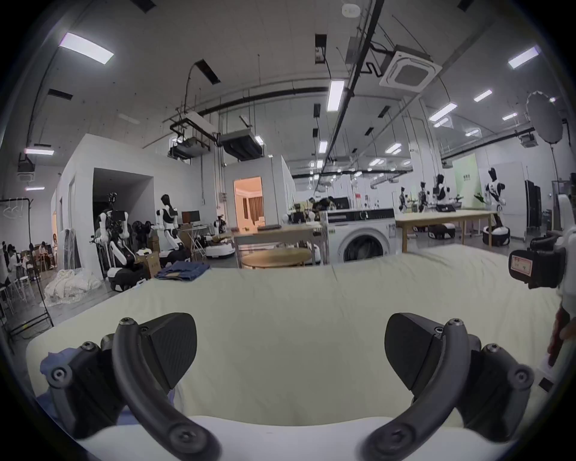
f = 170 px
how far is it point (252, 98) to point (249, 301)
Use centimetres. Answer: 431.5
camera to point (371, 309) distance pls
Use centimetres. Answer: 41.3
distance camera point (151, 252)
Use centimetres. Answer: 235.1
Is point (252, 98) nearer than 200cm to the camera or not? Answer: No
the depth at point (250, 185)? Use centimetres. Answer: 657.4
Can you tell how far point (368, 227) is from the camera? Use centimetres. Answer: 123.8
